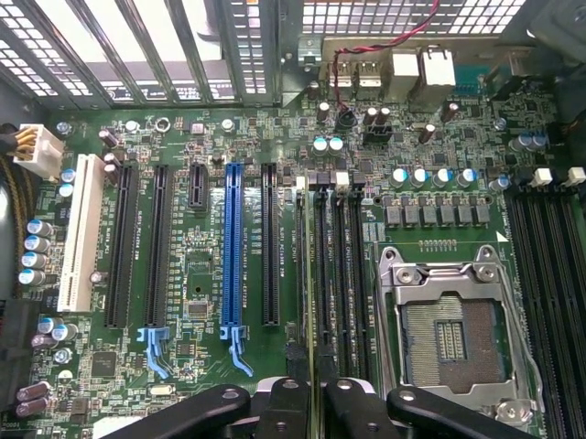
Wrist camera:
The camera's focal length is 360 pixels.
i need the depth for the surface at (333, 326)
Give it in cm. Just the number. 19.2
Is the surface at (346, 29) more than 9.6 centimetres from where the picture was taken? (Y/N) Y
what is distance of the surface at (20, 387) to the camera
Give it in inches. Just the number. 6.9
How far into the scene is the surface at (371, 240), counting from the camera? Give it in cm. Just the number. 20.6
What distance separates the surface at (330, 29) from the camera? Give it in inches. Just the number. 7.6
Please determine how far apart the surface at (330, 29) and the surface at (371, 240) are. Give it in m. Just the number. 0.117
